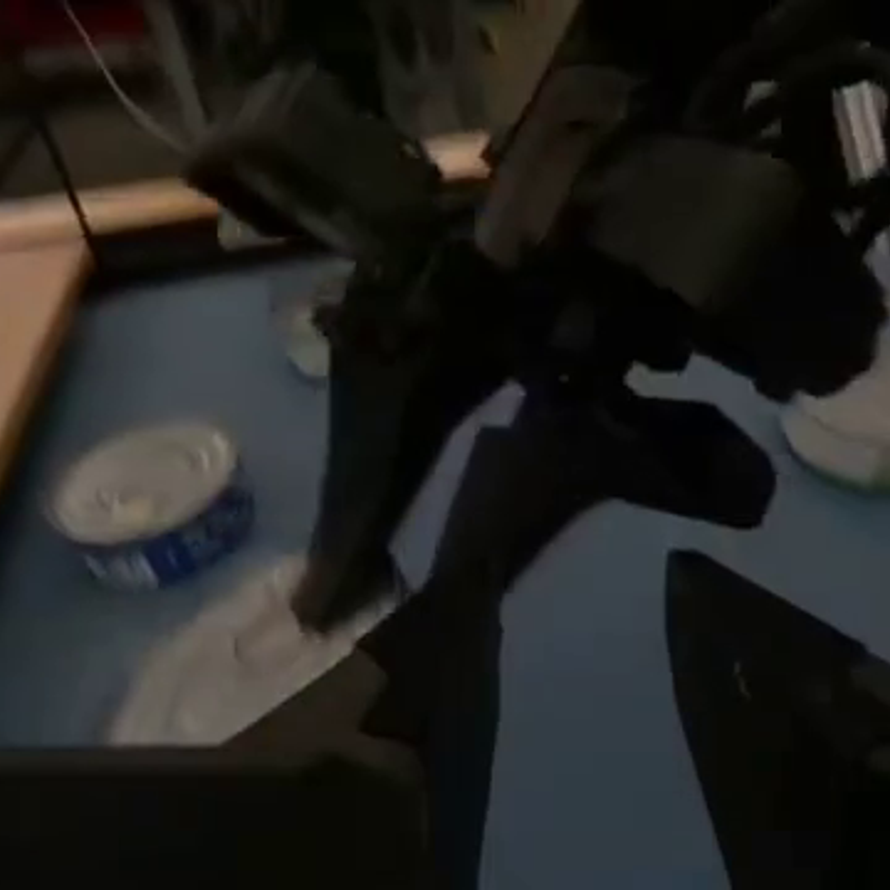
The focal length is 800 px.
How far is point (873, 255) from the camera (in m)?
0.518
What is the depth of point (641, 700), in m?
0.295
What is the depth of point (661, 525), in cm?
35.8
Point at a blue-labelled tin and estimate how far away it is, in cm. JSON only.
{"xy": [154, 508], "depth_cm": 34.2}
